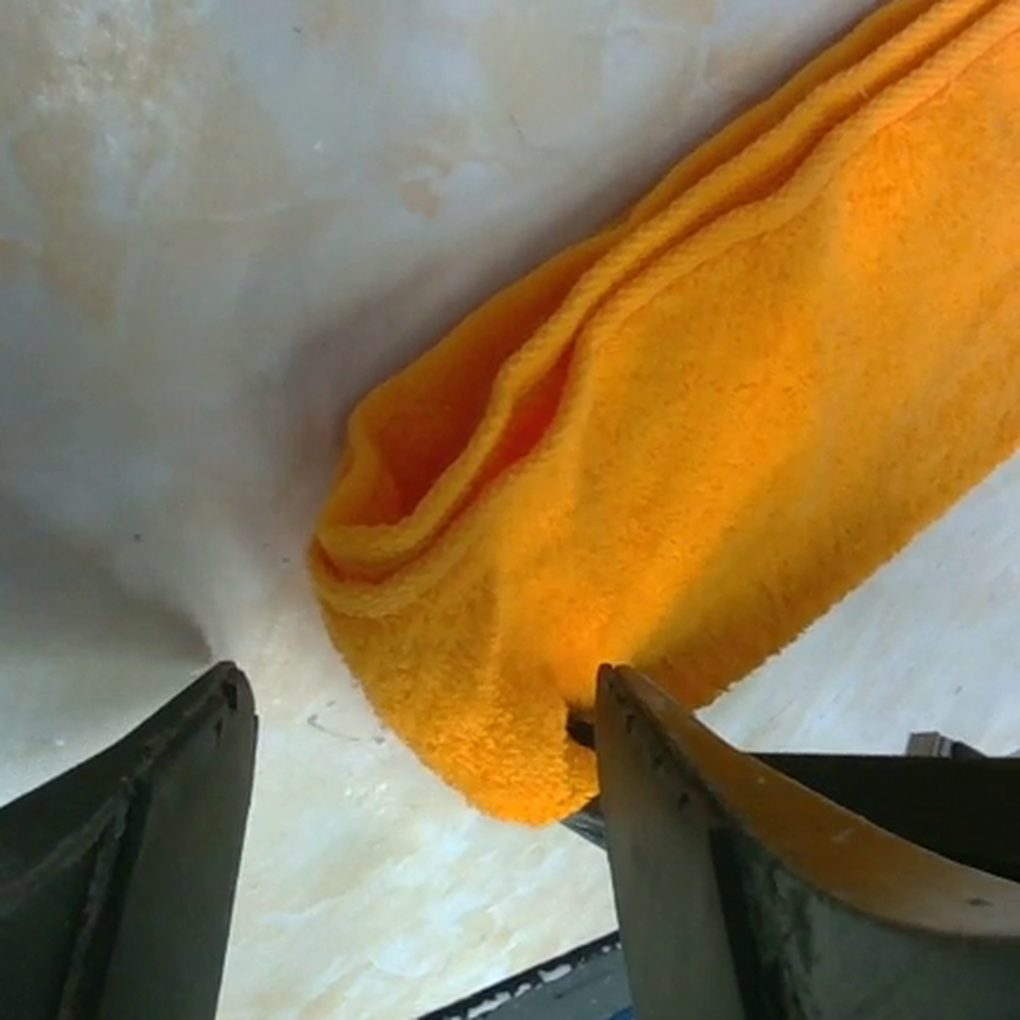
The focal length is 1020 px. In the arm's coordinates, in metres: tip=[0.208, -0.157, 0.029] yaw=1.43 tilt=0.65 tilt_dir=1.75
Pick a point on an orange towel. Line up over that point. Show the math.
Orange towel: at (718, 404)
Going straight down, the gripper lands at: (396, 662)
Offset right in the picture ≈ 0.063 m
Offset up in the picture ≈ 0.024 m
Picture right, in the arm's axes = (cos(yaw), sin(yaw)) = (cos(1.43), sin(1.43)) = (0.140, 0.990)
Picture up, in the arm's axes = (-sin(yaw), cos(yaw)) = (-0.990, 0.140)
Move = offset right × picture right + offset up × picture up = 0.063 × (0.140, 0.990) + 0.024 × (-0.990, 0.140) = (-0.015, 0.066) m
New position = tip + move = (0.208, -0.157) + (-0.015, 0.066) = (0.193, -0.091) m
Distance to move = √((-0.015)² + 0.066²) = 0.068 m
Lined up before moving (within 0.02 m)? 0.068 ≥ 0.02, so no
